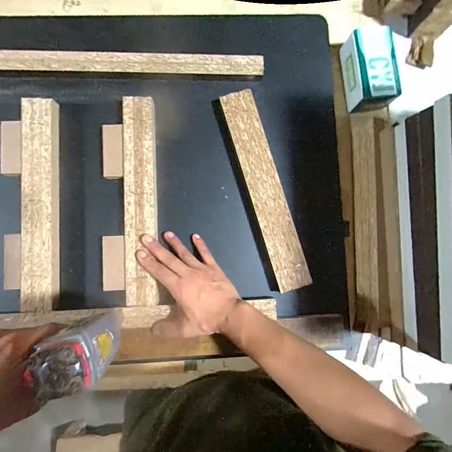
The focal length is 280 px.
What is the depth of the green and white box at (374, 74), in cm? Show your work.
Opposite edges: (363, 28), (375, 109)
Physical size ≈ 13.0 cm
Apparent size = sqrt((375 - 363)^2 + (109 - 28)^2) = 82 px
Depth = focal length * physical size / apparent size = 280 * 13.0 / 82 = 44.4 cm
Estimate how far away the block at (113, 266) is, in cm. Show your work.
Opposite edges: (112, 235), (113, 291)
Physical size ≈ 8.3 cm
Apparent size = sqrt((113 - 112)^2 + (291 - 235)^2) = 56 px
Depth = focal length * physical size / apparent size = 280 * 8.3 / 56 = 41.5 cm
